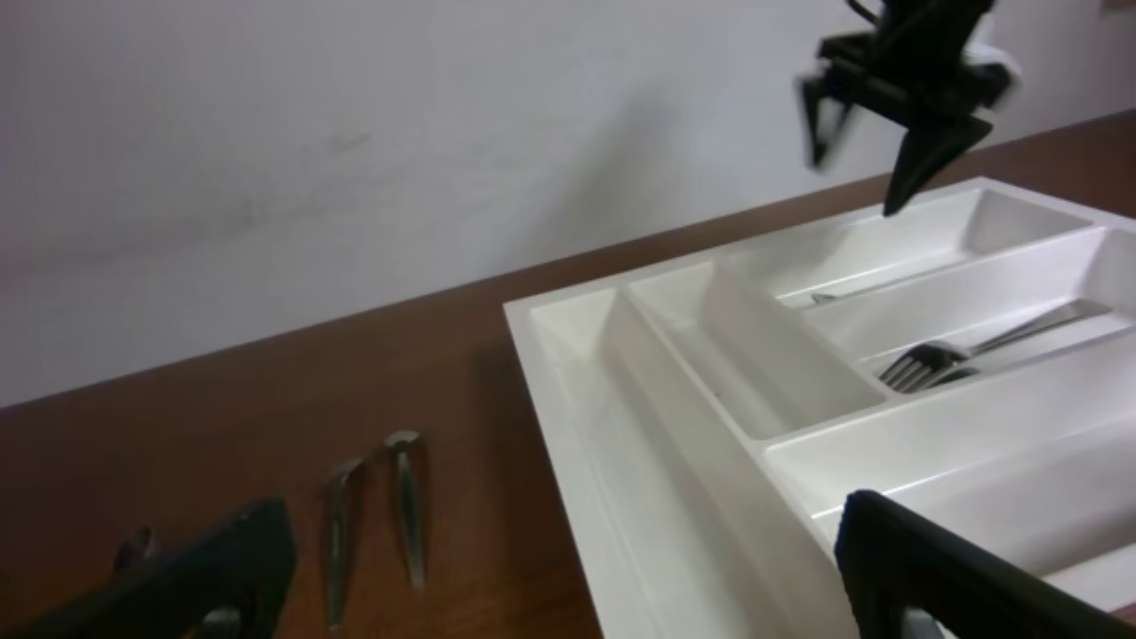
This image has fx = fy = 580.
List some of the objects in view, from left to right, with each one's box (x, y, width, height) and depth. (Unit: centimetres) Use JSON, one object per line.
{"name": "metal spoon", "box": [325, 458, 37, 172], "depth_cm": 33.0}
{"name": "metal spoon", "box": [385, 431, 39, 160], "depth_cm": 40.1}
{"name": "white cutlery tray", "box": [506, 179, 630, 458], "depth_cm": 31.1}
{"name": "metal fork", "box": [880, 298, 231, 96], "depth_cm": 36.8}

